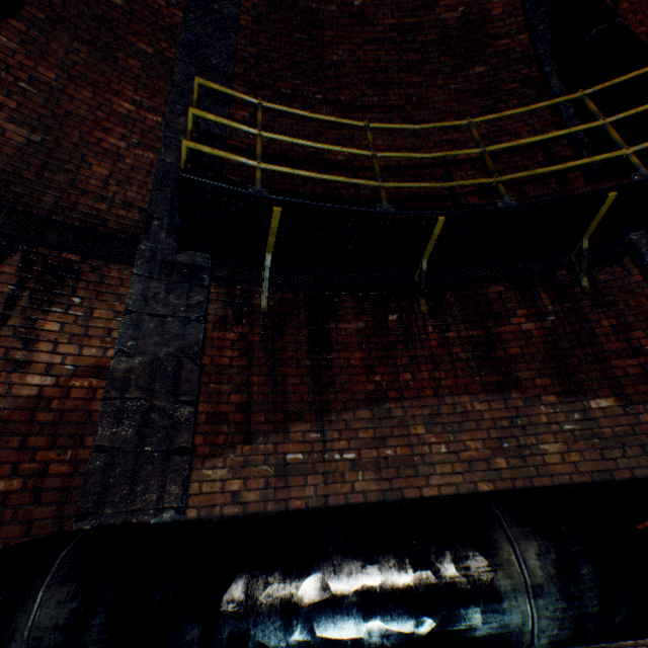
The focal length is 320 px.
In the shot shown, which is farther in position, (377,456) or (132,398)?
(377,456)

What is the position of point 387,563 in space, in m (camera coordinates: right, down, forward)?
(0.27, 1.03, 1.39)

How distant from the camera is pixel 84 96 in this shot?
3598 millimetres

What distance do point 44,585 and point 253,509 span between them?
1.52 metres

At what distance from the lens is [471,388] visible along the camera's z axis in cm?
344

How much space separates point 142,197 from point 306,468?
3.34m

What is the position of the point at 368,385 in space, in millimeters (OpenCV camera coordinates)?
(463, 643, 3402)

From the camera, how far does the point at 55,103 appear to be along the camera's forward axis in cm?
343

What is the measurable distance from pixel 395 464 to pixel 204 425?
1.80 m

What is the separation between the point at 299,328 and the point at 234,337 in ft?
2.29

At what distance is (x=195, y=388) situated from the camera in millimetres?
2783

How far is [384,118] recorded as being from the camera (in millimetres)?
4926

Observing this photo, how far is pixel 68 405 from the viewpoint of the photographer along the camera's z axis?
8.27 ft

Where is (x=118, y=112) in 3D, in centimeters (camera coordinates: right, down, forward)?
(-238, -245, 376)

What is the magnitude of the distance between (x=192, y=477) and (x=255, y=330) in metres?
1.46

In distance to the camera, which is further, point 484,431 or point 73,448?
point 484,431

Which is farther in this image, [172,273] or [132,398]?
[172,273]

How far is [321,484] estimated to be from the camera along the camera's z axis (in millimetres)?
2889

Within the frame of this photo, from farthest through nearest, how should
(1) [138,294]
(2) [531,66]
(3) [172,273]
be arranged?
(2) [531,66], (3) [172,273], (1) [138,294]

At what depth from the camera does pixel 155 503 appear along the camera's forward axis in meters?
2.32

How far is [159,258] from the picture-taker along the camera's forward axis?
3201 millimetres

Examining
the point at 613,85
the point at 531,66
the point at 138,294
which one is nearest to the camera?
the point at 138,294

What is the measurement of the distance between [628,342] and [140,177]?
18.4ft
